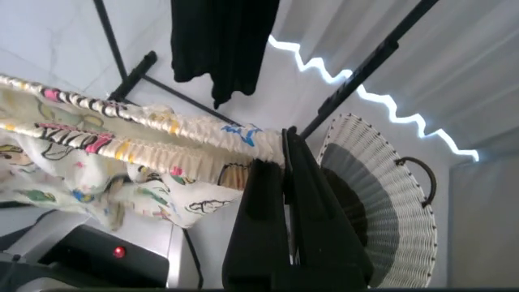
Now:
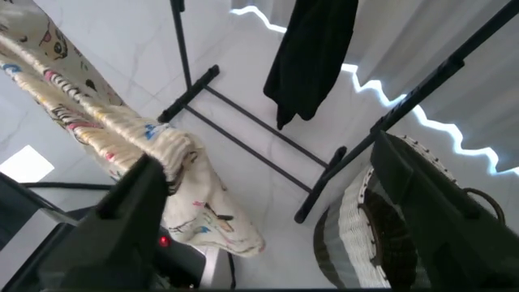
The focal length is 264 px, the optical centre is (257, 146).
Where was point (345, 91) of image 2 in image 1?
[289, 69]
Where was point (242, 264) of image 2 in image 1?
[206, 257]
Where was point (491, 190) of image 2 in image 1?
[422, 154]
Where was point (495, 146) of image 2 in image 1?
[423, 112]
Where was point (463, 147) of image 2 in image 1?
[397, 115]
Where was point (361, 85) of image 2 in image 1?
[304, 64]
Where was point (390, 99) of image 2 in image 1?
[332, 76]
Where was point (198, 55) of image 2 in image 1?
[130, 40]
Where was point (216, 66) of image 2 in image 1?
[152, 53]
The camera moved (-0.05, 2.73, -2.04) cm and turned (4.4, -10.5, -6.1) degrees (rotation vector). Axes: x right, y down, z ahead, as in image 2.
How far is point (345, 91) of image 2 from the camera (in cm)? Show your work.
Same point in image 1: (289, 69)
Lens distortion: small
Without the rotation = (289, 69) rotated by (-4.4, 10.5, 6.1) degrees = (346, 94)
Disparity in y = 94 - 91 = 3 px, too small to triangulate
Depth ≈ 131.3 cm
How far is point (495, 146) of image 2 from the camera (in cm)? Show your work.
Same point in image 1: (423, 112)
Lens distortion: small
Without the rotation = (423, 112) rotated by (-4.4, 10.5, 6.1) degrees = (501, 152)
Disparity in x = 501 - 495 = 6 px, too small to triangulate
Depth ≈ 111.7 cm
